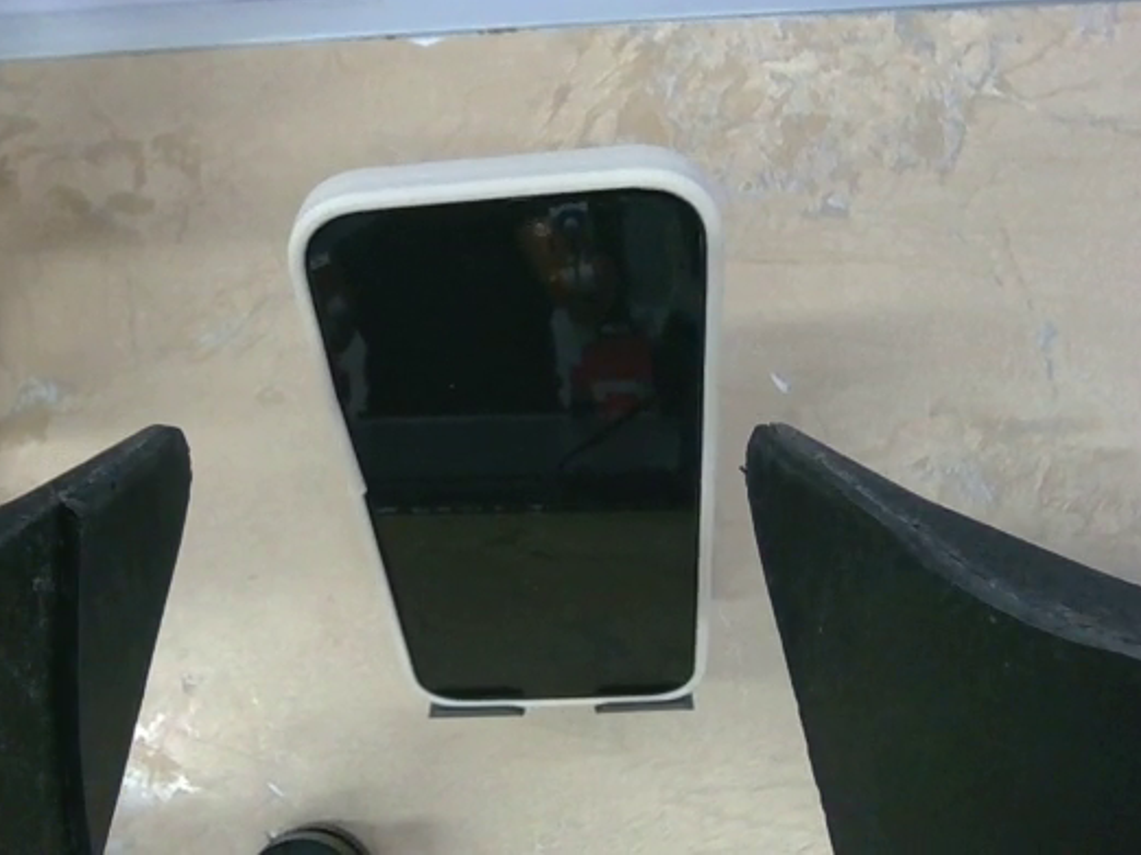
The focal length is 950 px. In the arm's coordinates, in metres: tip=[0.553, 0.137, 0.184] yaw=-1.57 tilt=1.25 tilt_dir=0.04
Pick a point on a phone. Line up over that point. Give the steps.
Phone: pixel (508, 280)
Where the gripper would land: (492, 501)
Gap right in the picture ≈ 0.006 m
Gap up in the picture ≈ 0.030 m
Picture right, in the arm's axes = (cos(yaw), sin(yaw)) = (cos(-1.57), sin(-1.57)) = (0.001, -1.000)
Picture up, in the arm's axes = (-sin(yaw), cos(yaw)) = (1.000, 0.001)
Move = gap right × picture right + gap up × picture up = 0.006 × (0.001, -1.000) + 0.030 × (1.000, 0.001) = (0.030, -0.006) m
Target = tip + move = (0.553, 0.137) + (0.030, -0.006) = (0.583, 0.131) m
Length of the move = √(0.030² + (-0.006)²) = 0.031 m
Lined up already (within 0.02 m)? 0.031 ≥ 0.02, so no
